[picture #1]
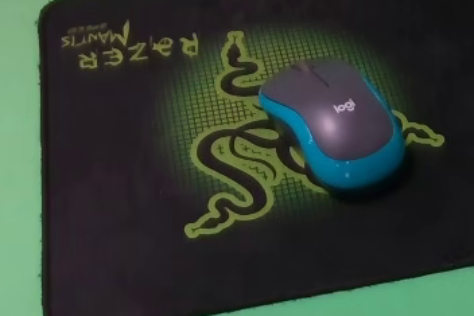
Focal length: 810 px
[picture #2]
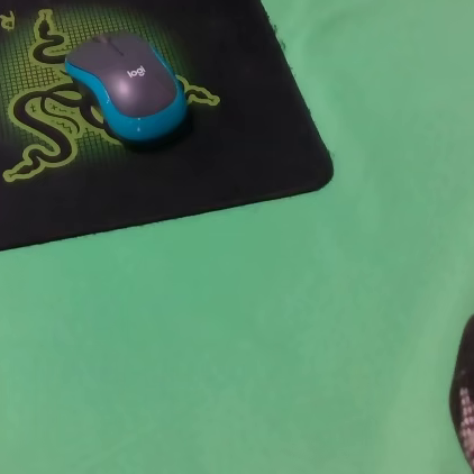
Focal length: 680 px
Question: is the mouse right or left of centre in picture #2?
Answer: Left.

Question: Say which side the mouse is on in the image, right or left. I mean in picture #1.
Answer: Right.

